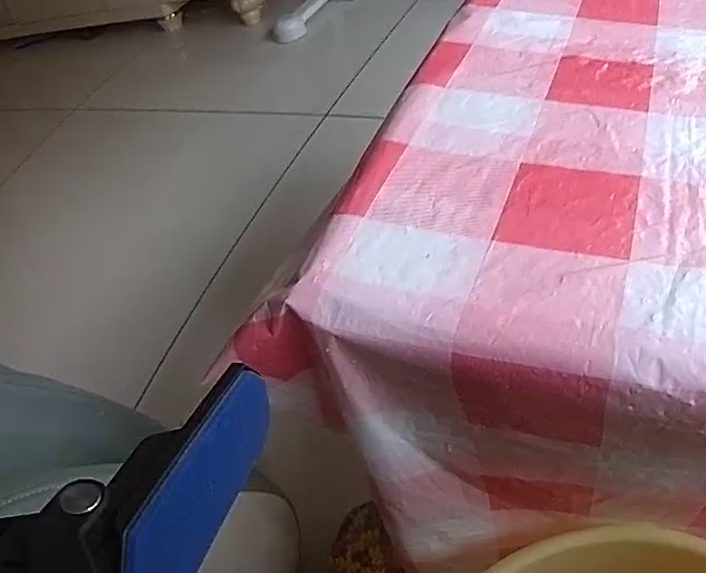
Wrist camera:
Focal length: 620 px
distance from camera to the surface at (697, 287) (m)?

Around 0.20 metres

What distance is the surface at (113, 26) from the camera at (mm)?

Around 1827 millimetres

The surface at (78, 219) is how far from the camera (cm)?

Around 112 centimetres

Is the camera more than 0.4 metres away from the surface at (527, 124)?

No

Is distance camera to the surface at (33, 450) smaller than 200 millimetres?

No

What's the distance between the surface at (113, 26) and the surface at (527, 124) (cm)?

Around 194 centimetres

